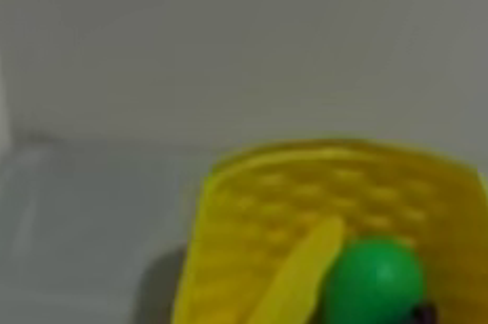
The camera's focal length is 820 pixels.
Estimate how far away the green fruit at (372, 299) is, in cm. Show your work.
Real size ≈ 6.5 cm
Edge pixels: (322, 299), (423, 299)
Apparent size = 423 − 322 = 101 px
Distance from the camera = focal length × real size / apparent size = 820 × 6.5 / 101 = 52.8 cm
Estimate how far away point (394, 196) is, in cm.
56.1
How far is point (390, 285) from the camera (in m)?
0.51
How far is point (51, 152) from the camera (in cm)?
75.6
